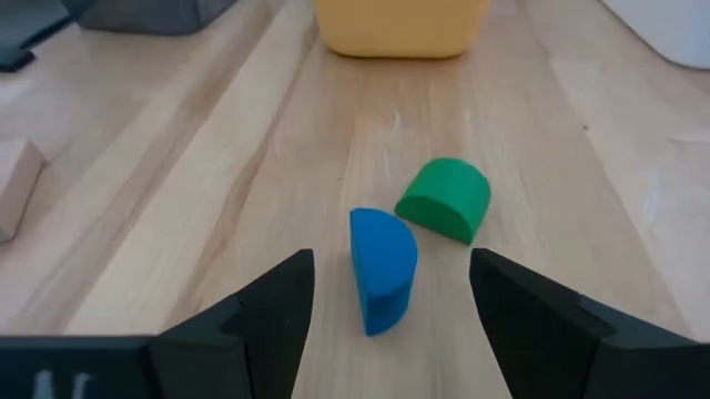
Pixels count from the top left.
### Would the jaws have to travel up or down in the wrist-cam image to be aimed directly at the plain tan block at (20, 155)?
up

### Please report the distance between the fingertips and the blue block at (383, 245). Use m. Digits only.
0.015

### Move the end effector until it points at the green block at (445, 201) — how far in each direction, sideways and vertical, in m? Digits only. Count left and down as positive.
(-0.027, -0.003)

### How far to go forward till I'm level with the green block at (445, 201), in m? Digits only.
0.047

### The plain tan block at (20, 155): still ahead of the fingertips after they advance 0.11 m in the direction they face? Yes or no?
no

